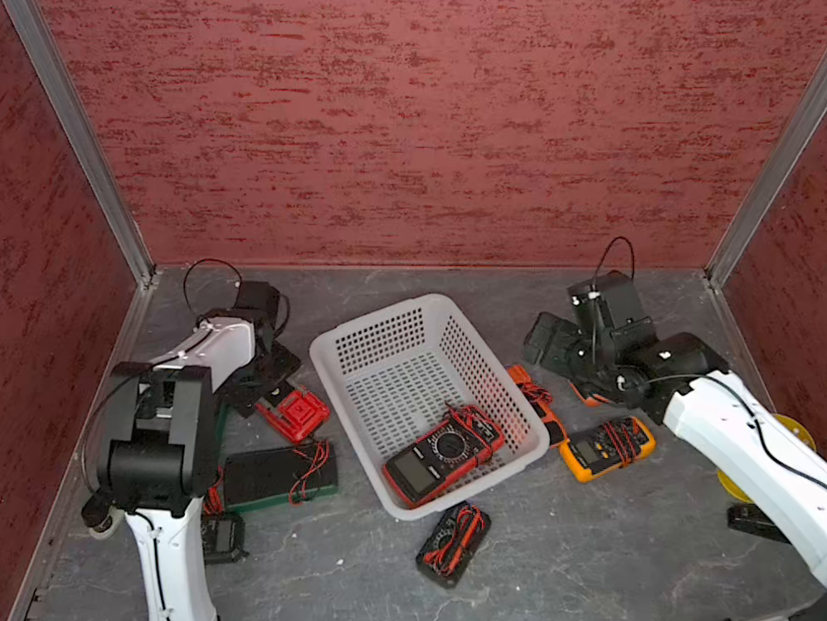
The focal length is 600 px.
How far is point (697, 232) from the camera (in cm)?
120.3
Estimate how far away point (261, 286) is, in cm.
86.8
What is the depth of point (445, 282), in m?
1.220
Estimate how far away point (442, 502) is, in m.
0.818
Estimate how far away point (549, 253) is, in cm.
124.7
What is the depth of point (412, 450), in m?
0.932
